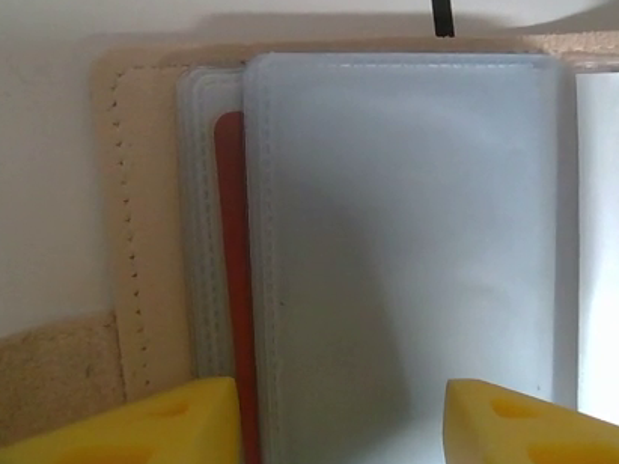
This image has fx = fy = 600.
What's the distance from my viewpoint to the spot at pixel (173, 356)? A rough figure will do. 4 inches.
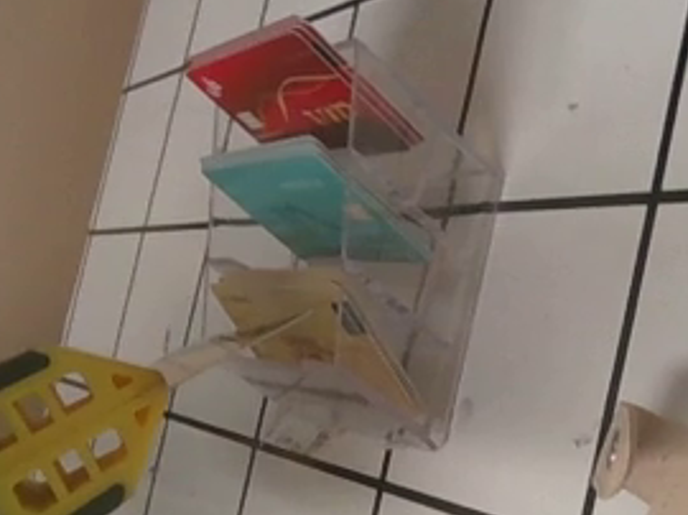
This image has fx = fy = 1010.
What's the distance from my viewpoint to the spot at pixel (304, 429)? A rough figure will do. 16 inches.
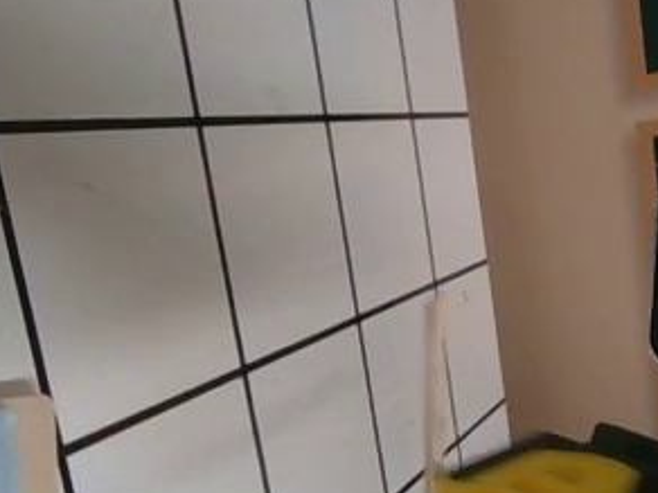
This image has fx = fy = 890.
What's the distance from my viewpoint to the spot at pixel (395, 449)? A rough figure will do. 19 inches.
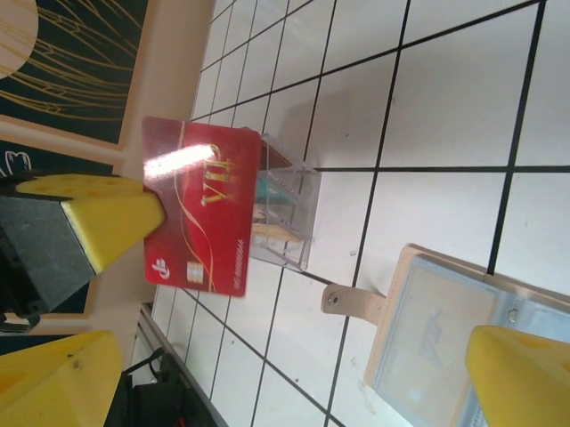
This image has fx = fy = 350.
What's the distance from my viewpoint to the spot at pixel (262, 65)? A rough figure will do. 19 inches.
